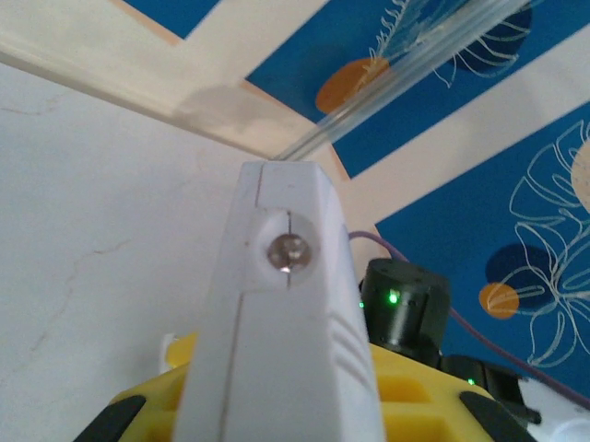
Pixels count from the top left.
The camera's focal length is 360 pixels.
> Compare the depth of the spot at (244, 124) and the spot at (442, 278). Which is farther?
The spot at (244, 124)
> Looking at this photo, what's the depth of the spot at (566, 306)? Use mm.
Approx. 580 mm
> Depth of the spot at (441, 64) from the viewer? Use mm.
Approx. 706 mm
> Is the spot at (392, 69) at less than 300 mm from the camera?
No
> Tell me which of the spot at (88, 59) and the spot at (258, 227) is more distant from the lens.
The spot at (88, 59)
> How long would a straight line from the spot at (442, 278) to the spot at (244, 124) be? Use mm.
Approx. 512 mm
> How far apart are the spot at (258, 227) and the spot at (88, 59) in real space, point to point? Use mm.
Approx. 495 mm
